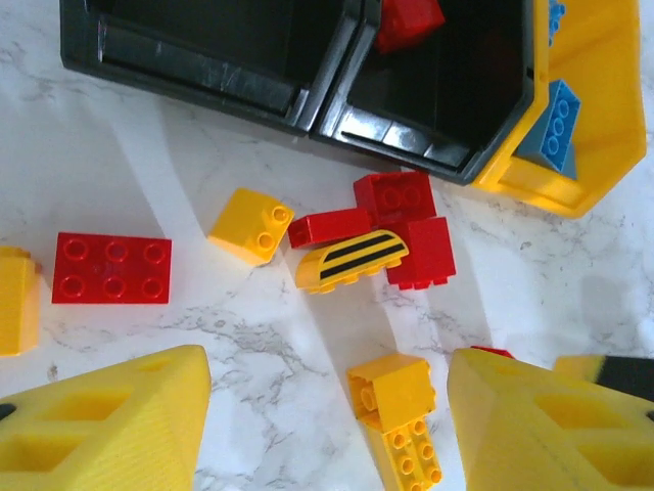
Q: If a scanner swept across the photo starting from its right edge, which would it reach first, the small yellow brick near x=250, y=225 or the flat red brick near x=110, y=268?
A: the small yellow brick
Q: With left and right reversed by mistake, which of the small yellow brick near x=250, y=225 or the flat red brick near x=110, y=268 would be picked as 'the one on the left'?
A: the small yellow brick
